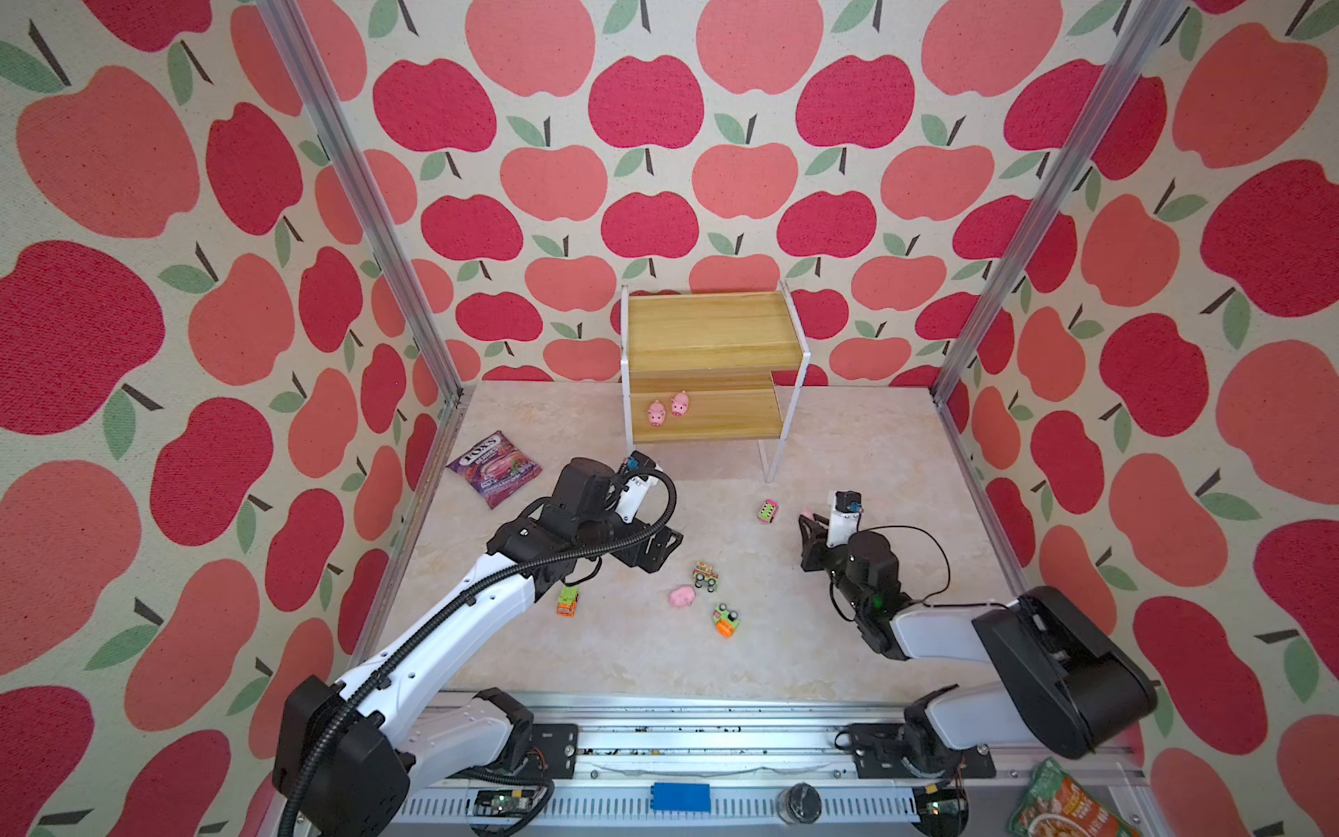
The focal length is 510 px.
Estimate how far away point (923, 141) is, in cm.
86.2
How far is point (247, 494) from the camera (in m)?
0.664
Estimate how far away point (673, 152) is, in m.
0.883
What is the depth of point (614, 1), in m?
0.731
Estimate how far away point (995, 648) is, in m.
0.484
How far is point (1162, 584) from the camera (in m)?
0.702
